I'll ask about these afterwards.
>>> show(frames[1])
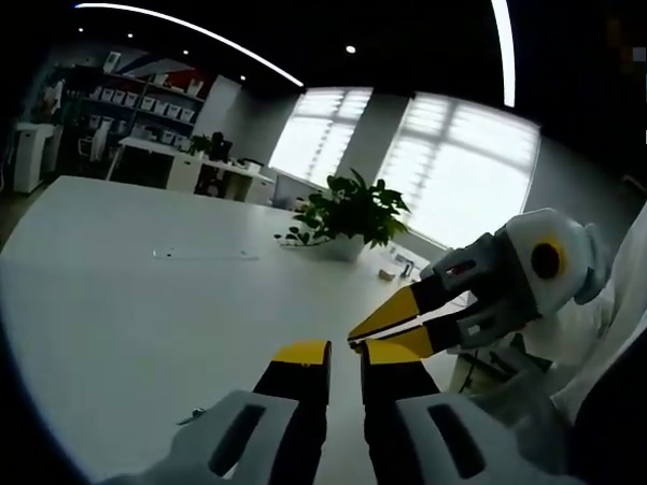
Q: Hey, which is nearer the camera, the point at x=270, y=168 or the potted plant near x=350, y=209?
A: potted plant near x=350, y=209
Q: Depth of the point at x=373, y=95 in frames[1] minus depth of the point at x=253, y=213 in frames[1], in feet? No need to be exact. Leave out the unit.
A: 6
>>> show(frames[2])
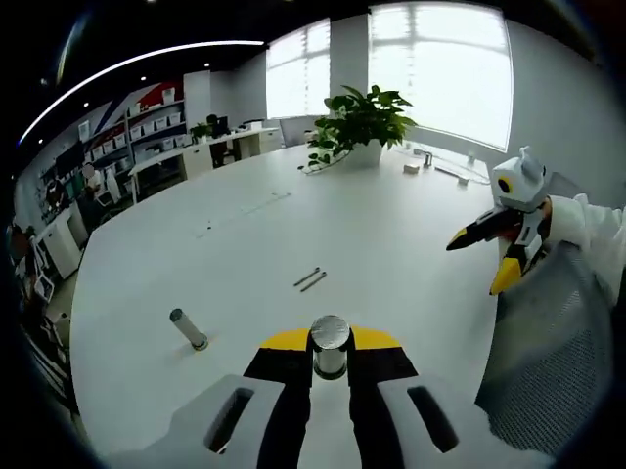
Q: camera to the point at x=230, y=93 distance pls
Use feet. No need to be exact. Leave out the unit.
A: 13
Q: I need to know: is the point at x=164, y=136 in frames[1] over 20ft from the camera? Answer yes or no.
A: No.
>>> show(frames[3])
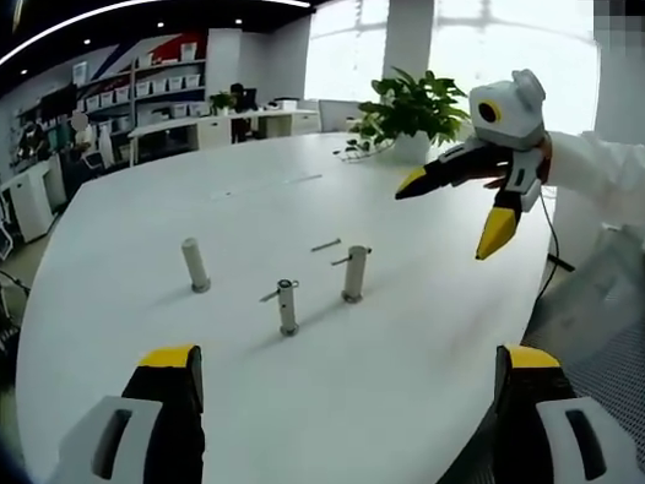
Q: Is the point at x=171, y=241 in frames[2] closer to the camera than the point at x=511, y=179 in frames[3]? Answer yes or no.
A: No.
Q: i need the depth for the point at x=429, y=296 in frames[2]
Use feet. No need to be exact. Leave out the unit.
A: 1
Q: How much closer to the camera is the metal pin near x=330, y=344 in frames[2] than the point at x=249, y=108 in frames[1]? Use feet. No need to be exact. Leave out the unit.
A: 16
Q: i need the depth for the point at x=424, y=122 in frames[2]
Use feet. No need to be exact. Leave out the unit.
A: 6
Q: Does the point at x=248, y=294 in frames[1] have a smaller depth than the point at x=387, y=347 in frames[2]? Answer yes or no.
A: No.
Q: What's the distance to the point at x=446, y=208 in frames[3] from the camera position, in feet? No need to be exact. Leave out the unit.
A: 2
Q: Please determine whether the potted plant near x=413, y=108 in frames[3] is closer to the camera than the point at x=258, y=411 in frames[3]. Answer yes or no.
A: No.
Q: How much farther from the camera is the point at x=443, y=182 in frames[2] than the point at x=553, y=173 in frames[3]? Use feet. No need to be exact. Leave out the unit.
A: 2
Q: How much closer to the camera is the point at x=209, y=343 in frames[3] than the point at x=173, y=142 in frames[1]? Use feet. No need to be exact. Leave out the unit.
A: 12
